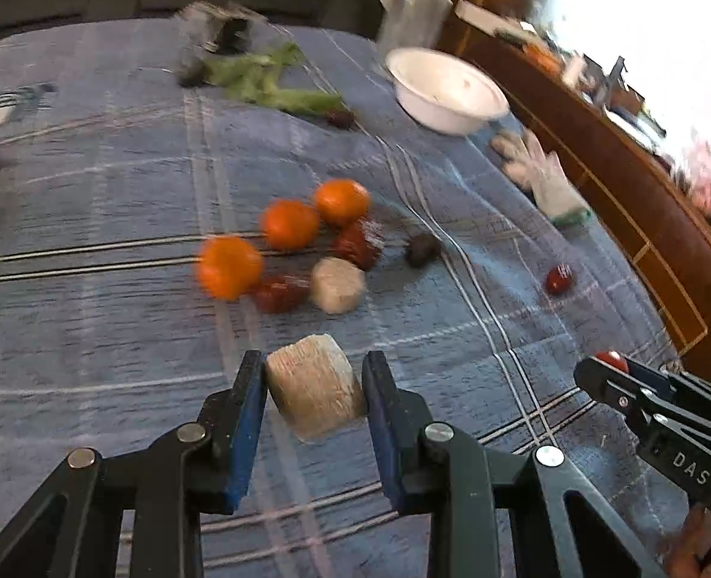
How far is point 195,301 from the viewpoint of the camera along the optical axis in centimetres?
18.3

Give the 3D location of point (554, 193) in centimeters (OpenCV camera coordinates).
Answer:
(21.9, -9.9, 35.6)

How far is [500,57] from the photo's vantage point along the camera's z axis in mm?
823

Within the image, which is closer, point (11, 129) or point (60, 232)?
point (60, 232)

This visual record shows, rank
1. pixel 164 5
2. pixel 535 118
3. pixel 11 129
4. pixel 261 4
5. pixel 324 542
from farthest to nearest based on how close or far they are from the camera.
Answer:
pixel 261 4
pixel 164 5
pixel 535 118
pixel 11 129
pixel 324 542

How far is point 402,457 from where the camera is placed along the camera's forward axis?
77 millimetres

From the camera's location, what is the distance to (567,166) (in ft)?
2.234

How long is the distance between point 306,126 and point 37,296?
0.791 ft

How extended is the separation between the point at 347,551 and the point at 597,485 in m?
0.168

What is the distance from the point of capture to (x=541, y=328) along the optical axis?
25.1cm

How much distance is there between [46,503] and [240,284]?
144mm

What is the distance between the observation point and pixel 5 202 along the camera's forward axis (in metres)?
0.167

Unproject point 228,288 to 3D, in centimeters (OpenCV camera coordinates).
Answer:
(-6.3, 0.0, 17.9)

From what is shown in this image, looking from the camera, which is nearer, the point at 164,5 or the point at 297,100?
the point at 297,100

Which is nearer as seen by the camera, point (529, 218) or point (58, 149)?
point (58, 149)

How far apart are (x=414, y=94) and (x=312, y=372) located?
0.340 meters

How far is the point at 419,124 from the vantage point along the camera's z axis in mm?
397

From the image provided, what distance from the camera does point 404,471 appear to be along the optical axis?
75mm

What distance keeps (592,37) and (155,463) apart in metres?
1.285

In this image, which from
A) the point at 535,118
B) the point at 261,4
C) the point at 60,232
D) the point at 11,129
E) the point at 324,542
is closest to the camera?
the point at 324,542

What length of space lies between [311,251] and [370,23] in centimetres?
128.1

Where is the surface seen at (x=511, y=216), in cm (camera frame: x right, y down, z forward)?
(14.6, -6.5, 32.0)

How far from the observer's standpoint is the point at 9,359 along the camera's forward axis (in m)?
0.122
